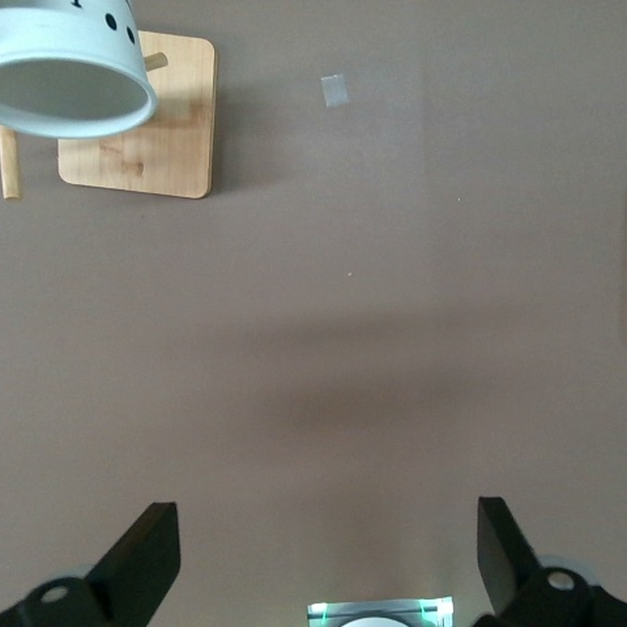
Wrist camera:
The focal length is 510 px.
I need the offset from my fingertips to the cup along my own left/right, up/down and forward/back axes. 150 millimeters left; 186 millimeters up; 107 millimeters forward
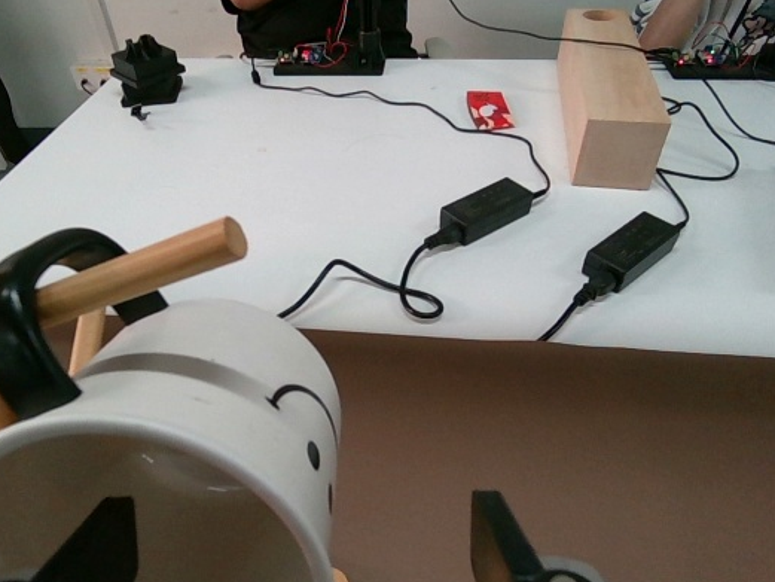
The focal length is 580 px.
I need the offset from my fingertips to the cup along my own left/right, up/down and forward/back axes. 21 millimeters left; 36 millimeters up; 30 millimeters back
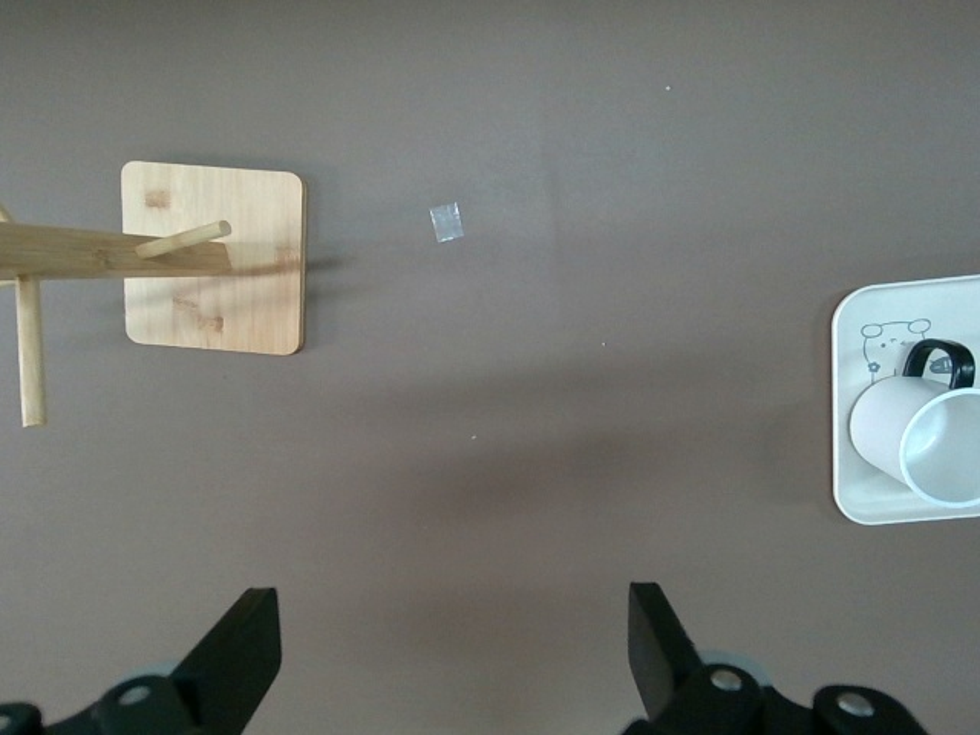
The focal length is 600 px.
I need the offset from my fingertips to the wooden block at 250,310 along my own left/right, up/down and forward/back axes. 211 millimeters left; 87 millimeters up; 377 millimeters forward
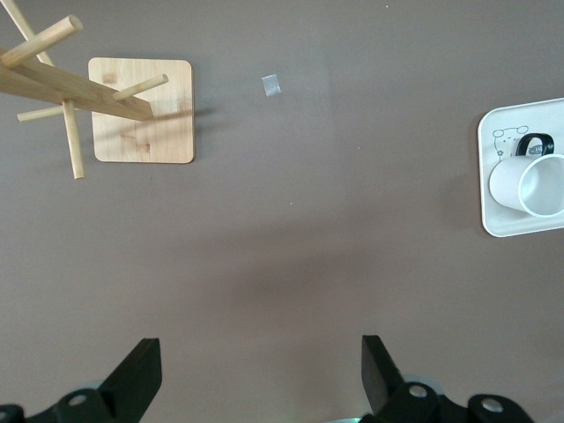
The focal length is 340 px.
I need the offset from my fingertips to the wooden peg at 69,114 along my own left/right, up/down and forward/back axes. 201 millimeters left; 146 millimeters up; 180 millimeters forward
